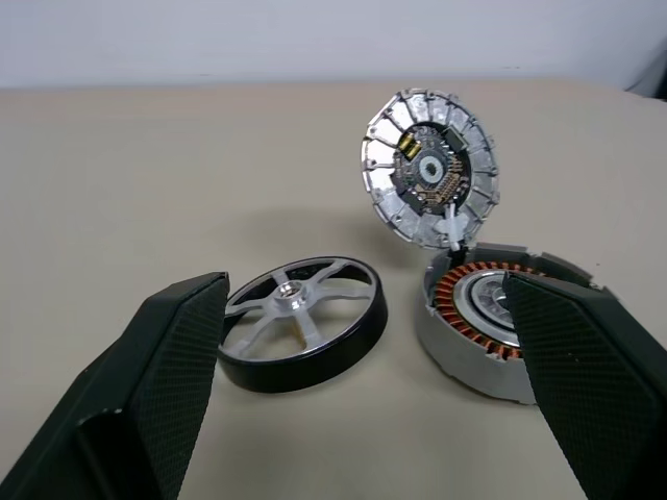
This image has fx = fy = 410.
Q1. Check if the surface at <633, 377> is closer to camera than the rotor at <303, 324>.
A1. Yes

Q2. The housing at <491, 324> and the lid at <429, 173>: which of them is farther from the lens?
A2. The lid

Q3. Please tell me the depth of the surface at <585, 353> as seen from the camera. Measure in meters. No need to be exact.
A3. 0.07 meters

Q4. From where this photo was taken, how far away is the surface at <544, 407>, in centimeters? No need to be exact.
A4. 9 centimeters

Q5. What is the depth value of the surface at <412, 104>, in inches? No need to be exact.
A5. 9 inches

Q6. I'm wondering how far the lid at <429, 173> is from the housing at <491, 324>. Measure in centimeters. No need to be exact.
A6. 9 centimeters

